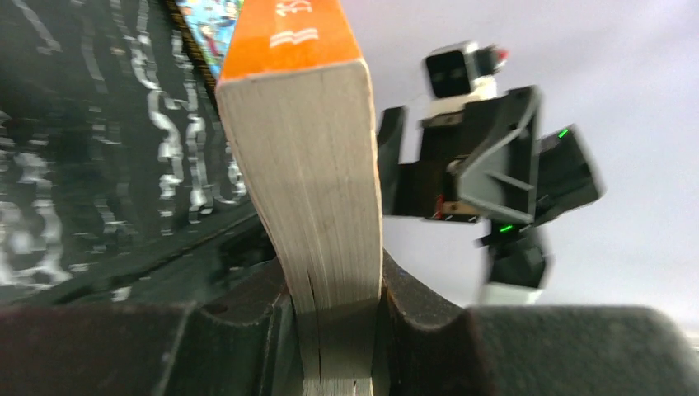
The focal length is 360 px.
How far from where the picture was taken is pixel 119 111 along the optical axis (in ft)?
0.949

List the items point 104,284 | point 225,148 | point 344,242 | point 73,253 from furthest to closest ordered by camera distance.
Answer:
1. point 225,148
2. point 104,284
3. point 73,253
4. point 344,242

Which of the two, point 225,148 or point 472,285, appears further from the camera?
point 472,285

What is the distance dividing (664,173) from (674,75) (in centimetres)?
15.3

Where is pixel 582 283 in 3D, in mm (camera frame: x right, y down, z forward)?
(448, 153, 660)

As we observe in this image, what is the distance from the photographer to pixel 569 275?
664mm

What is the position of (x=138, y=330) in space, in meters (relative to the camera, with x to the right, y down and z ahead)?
(-0.019, 0.012, 0.032)

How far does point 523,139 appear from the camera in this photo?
0.251 meters

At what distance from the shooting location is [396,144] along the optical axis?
0.313m

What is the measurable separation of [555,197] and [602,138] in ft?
1.222

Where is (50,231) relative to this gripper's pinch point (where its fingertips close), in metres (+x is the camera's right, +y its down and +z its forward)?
(-0.198, 0.003, 0.092)

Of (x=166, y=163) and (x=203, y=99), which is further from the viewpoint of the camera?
(x=203, y=99)

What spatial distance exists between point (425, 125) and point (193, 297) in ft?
0.962

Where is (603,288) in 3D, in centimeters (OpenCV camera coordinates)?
(48.3, 16.1, 65.2)

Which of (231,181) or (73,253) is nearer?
(73,253)

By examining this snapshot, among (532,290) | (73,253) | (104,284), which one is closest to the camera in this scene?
(73,253)

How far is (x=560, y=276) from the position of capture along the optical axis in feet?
2.213

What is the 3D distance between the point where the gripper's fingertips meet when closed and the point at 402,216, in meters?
0.164

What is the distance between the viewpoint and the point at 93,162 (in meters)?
0.269

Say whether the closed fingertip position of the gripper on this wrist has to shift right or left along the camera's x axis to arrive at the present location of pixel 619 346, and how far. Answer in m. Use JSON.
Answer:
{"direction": "right", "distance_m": 0.027}

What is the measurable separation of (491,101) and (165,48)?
29.7cm

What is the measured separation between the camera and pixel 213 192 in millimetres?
403

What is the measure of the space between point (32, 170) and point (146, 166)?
0.293 feet

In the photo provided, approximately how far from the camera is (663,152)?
571 mm

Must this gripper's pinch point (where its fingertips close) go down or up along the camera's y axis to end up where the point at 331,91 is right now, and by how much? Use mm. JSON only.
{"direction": "up", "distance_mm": 36}

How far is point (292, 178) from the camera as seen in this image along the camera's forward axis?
0.221 feet

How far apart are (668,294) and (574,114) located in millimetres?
365
